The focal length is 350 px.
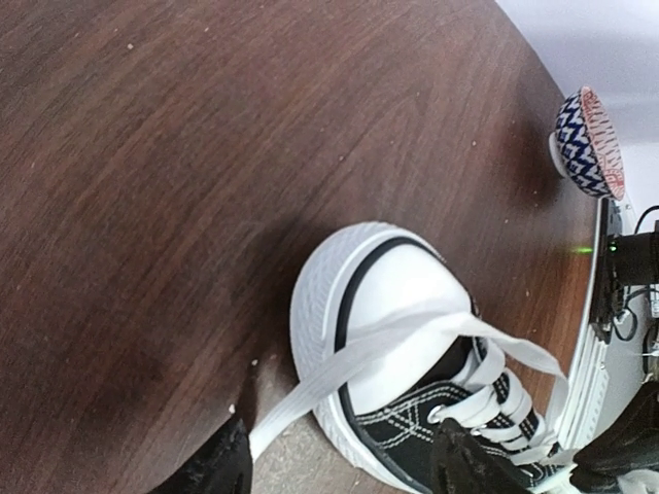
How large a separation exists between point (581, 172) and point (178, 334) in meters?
0.321

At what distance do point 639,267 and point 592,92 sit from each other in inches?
7.81

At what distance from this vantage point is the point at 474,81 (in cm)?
23.4

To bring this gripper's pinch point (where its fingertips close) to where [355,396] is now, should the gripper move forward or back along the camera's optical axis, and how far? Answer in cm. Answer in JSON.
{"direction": "forward", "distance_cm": 2.4}

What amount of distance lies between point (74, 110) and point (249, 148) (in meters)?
0.079

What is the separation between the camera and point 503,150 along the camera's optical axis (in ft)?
0.785

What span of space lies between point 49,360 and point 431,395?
146mm

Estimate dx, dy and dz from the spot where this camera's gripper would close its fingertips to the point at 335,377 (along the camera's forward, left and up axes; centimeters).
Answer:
(1.5, 0.2, 1.4)

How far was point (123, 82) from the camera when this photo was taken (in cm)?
11.4

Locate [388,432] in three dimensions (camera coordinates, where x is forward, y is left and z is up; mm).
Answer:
(122, -20, -68)

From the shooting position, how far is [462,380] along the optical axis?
0.427 feet

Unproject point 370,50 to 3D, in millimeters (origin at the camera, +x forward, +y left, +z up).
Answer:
(183, -19, 124)

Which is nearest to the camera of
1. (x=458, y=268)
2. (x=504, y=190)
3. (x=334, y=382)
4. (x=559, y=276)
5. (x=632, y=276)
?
(x=334, y=382)

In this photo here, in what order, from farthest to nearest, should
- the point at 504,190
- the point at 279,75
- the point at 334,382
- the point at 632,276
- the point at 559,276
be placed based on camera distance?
the point at 632,276 → the point at 559,276 → the point at 504,190 → the point at 279,75 → the point at 334,382

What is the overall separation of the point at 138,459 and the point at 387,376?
102 mm

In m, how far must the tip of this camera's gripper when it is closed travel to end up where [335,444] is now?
0.048

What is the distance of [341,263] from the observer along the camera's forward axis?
0.381ft

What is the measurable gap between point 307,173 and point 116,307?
0.323ft

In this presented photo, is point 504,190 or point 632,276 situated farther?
point 632,276

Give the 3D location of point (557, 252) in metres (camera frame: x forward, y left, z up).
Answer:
(0.270, -0.197, 0.004)

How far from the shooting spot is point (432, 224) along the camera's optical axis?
190mm

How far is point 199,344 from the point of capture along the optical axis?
0.123 m

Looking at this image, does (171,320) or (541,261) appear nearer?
(171,320)

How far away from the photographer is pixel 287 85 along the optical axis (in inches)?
6.02

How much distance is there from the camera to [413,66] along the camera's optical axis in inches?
7.86

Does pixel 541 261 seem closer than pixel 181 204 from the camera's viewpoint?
No

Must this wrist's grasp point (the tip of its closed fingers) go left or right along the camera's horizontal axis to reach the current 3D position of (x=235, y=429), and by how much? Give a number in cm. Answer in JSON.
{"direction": "left", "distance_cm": 3.0}
